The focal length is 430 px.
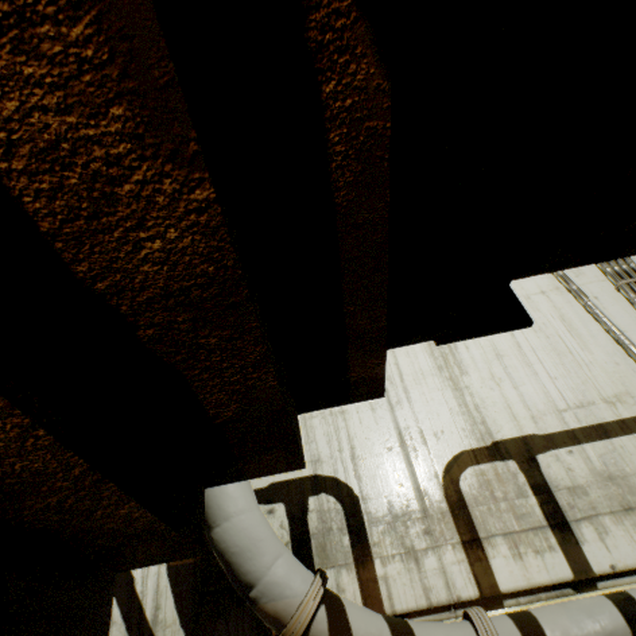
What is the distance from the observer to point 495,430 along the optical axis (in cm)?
477

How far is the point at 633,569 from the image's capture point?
386 centimetres

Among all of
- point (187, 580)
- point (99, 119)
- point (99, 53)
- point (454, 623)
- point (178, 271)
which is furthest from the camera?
point (187, 580)

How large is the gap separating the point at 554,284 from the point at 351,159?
601cm

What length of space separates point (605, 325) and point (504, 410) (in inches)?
70.3

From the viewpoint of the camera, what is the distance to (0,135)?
2.07 ft

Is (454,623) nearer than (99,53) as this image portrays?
No

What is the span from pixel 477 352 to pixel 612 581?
8.59 ft

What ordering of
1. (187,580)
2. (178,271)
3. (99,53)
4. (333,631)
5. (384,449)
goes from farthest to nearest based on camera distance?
(384,449)
(187,580)
(333,631)
(178,271)
(99,53)

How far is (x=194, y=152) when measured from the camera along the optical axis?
2.29ft

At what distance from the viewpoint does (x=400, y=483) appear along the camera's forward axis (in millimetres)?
4491

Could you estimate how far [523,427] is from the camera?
4763mm

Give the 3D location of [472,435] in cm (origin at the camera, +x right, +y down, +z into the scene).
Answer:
(170, 132, 476)

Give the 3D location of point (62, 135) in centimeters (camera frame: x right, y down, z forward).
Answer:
(-38, -27, 65)

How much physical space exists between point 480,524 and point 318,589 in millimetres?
1838

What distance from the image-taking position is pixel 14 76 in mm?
583

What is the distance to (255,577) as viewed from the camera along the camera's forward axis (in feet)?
10.6

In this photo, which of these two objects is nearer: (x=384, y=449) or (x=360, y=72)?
(x=360, y=72)

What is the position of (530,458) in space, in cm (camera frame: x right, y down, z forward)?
(222, 149, 452)

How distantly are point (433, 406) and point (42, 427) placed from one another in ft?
15.6

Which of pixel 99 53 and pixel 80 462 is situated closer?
pixel 99 53

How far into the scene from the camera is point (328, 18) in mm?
812

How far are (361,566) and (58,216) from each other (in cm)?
423
